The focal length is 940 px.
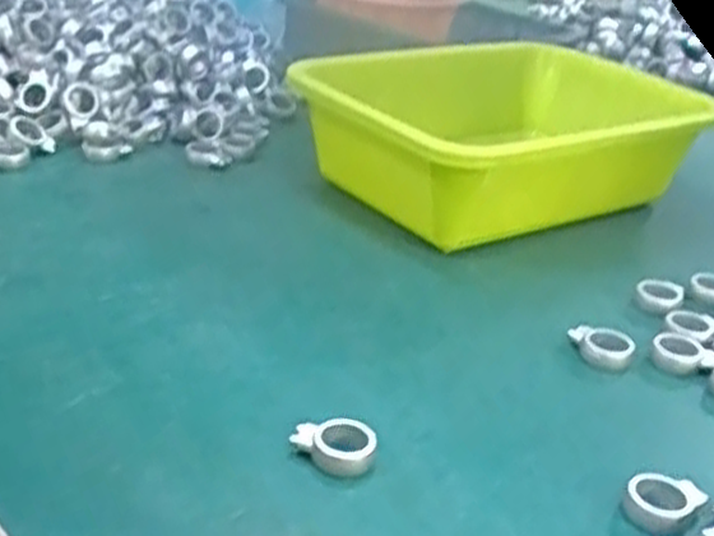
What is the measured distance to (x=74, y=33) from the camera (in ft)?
2.360

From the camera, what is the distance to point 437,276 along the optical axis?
549mm

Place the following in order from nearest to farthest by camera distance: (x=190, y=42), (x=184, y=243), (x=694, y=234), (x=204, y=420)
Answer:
(x=204, y=420) < (x=184, y=243) < (x=694, y=234) < (x=190, y=42)

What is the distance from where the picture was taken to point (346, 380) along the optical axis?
1.426 ft

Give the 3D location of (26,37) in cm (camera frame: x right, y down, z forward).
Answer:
(-25.2, -17.6, 71.2)

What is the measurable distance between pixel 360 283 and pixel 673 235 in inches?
9.43

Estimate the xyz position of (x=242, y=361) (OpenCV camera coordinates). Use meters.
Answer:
(-0.053, 0.044, 0.437)

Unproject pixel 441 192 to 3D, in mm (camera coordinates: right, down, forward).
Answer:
(49, -44, 546)

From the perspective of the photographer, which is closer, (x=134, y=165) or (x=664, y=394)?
(x=664, y=394)

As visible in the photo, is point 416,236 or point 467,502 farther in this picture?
point 416,236

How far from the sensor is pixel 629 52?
3.125ft

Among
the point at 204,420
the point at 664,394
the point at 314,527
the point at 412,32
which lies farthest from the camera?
the point at 412,32

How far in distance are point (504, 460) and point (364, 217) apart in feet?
0.836

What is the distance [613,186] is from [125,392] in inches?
14.09

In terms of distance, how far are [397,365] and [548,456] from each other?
0.284 ft

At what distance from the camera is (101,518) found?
335 mm

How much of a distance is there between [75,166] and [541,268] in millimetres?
317

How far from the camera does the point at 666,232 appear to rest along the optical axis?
635mm

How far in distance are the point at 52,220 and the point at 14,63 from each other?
0.189 meters

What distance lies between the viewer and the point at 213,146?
68.2 cm

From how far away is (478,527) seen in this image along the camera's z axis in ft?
1.178

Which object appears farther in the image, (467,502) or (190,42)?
(190,42)

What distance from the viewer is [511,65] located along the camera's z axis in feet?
2.412
